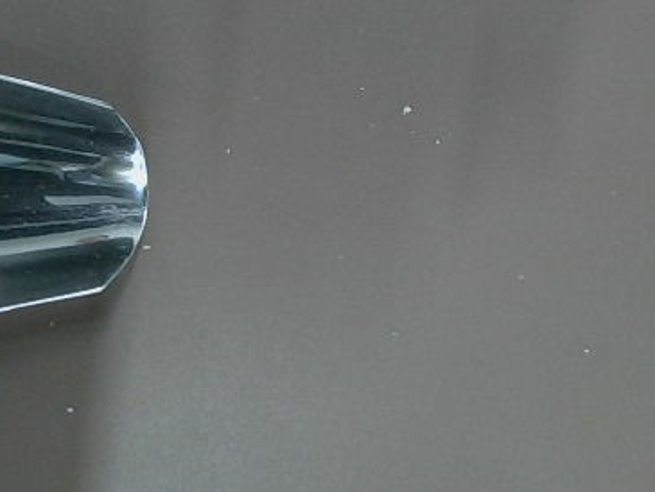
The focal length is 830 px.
The camera is separated from the spot at <440, 97> by 12.8 in.
Along the camera's viewing axis, the spot at <591, 61> is 12.9 in out.
The spot at <26, 29> lies at roughly 12.0 in from the camera.
Looking through the camera, the spot at <603, 272> is about 13.3 in away.
Measured in 3D, the distance from the spot at <268, 342> to the spot at <591, 61> is 6.6 in.
The real-world distance between the spot at <440, 97> and the spot at <603, 272> is approximately 3.8 in.
